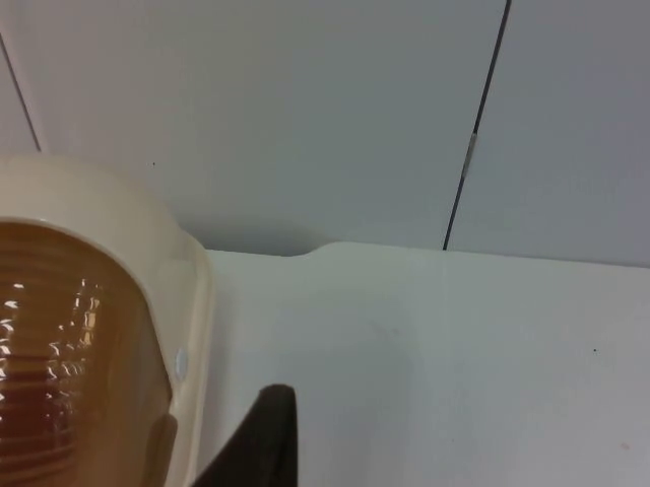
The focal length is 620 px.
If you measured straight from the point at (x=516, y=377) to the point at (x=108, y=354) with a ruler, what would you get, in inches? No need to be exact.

Approx. 14 in

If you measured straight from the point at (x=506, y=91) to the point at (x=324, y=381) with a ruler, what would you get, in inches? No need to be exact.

Approx. 11 in

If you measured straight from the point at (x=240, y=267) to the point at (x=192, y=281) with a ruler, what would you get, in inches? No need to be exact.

Approx. 9 in

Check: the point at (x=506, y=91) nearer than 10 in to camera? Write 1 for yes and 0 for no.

0

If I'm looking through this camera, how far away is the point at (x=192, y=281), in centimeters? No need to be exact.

Approx. 40 cm

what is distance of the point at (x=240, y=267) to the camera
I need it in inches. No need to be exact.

Approx. 24 in

